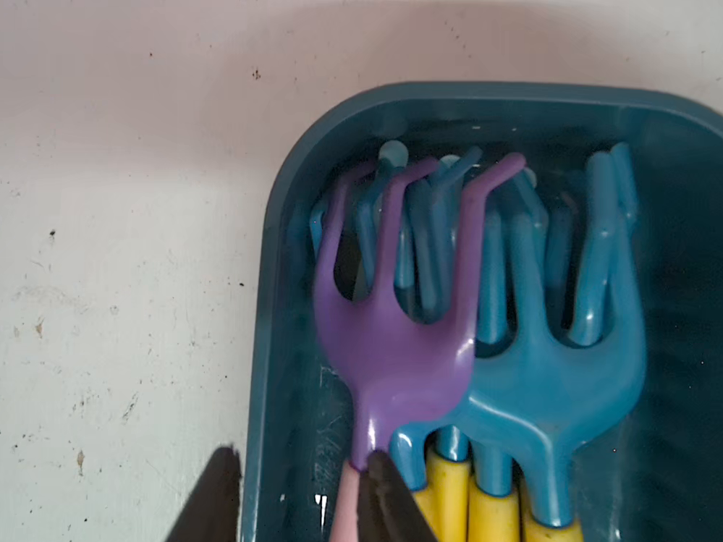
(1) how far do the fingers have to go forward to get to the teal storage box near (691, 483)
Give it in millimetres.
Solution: 51 mm
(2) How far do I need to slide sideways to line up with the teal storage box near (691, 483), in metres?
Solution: 0.143 m to the right
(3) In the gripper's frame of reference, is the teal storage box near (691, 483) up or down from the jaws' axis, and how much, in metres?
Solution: 0.075 m down
